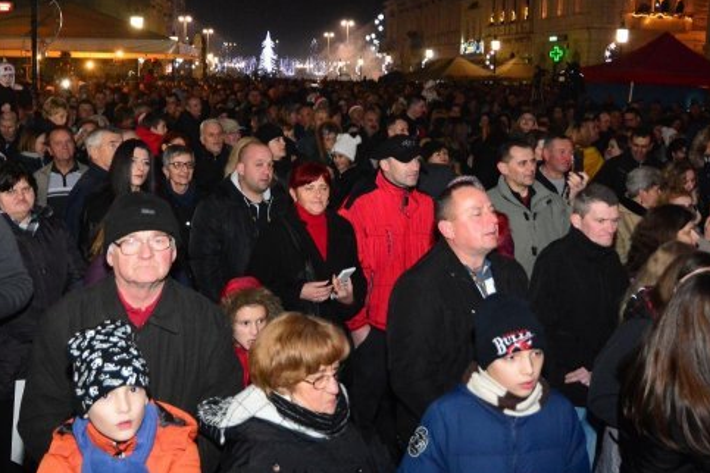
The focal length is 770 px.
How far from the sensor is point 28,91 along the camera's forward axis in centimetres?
1334

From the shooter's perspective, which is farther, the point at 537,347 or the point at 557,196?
the point at 557,196

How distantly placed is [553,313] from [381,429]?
1.78 metres

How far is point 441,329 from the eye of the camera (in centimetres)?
399

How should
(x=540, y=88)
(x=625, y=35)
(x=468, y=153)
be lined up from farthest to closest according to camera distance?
(x=625, y=35)
(x=540, y=88)
(x=468, y=153)

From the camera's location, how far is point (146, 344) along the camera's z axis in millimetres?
3211

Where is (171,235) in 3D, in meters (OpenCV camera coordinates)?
(-0.80, 0.00, 3.32)

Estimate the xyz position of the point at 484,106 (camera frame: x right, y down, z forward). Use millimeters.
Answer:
(2981, -3027, 17889)

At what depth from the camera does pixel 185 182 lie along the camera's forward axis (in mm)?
6548

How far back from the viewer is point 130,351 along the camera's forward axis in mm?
2534

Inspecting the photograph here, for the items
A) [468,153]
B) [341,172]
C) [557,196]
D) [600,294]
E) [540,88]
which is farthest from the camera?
[540,88]

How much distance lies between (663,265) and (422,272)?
1.21m

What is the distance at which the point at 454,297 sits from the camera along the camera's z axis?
4.04 m

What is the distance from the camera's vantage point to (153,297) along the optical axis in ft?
10.8

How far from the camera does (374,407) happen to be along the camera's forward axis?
5585mm

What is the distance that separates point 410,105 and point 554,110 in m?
2.75

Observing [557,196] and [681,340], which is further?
[557,196]

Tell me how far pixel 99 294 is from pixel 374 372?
2.77 metres

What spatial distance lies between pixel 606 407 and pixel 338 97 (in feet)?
63.2

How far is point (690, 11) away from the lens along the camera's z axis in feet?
163

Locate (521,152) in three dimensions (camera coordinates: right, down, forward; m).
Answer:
(1.30, -0.67, 6.11)

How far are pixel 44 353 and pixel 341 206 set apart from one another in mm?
4470

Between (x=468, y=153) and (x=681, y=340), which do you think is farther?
(x=468, y=153)
